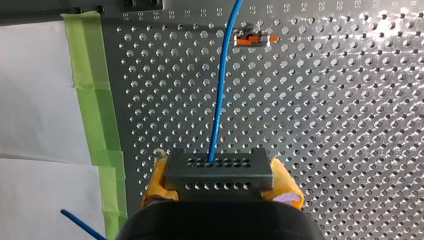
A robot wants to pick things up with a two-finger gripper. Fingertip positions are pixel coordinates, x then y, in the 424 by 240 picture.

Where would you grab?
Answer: [[253, 57], [255, 15]]

